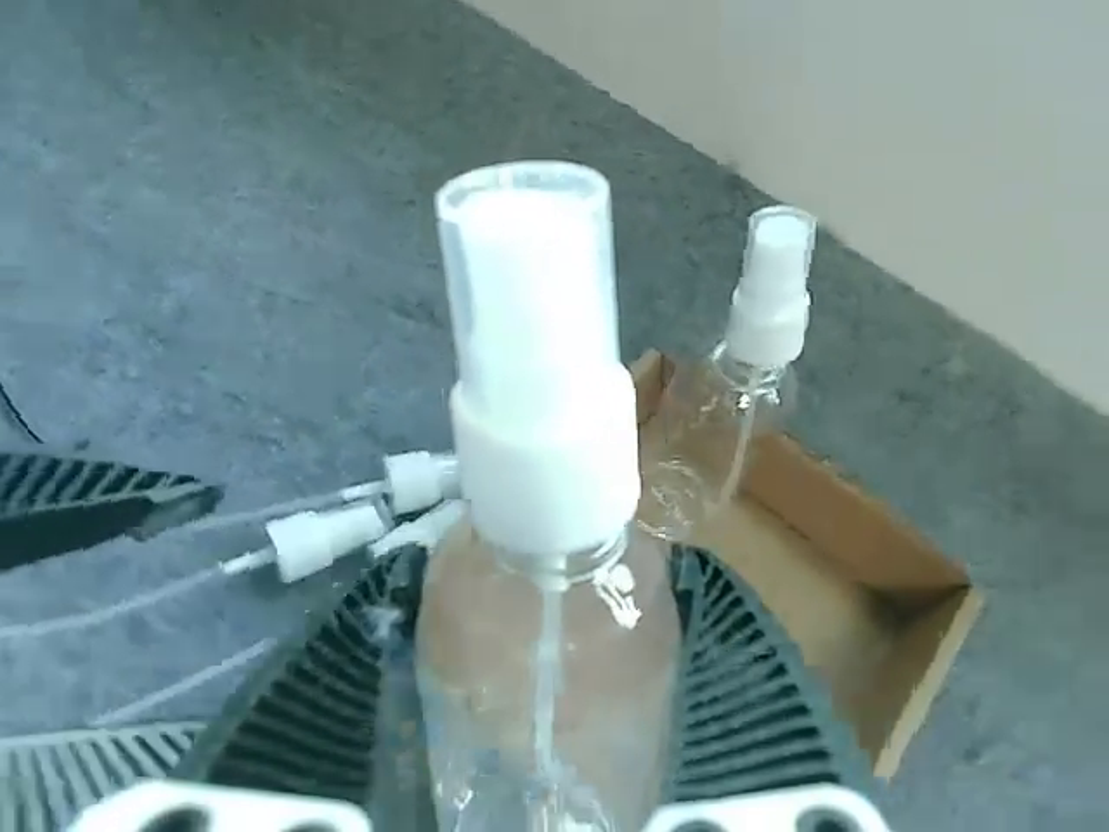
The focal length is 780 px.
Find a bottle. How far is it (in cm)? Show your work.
Pixel: (725, 399)
Edge pixels: (701, 360), (793, 405)
Span in pixels = √((793 − 701)² + (405 − 360)²) = 102 px
Real span ≈ 3.4 cm
Distance from the camera = focal length × real span / span in pixels = 780 × 3.4 / 102 = 26.0 cm
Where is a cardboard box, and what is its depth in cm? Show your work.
Pixel: (879, 611)
Edge pixels: (722, 512), (939, 687)
Span in pixels = √((939 − 722)² + (687 − 512)²) = 279 px
Real span ≈ 10.1 cm
Distance from the camera = focal length × real span / span in pixels = 780 × 10.1 / 279 = 28.2 cm
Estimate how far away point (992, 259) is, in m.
0.386
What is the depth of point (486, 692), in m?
0.103
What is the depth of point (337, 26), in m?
0.474
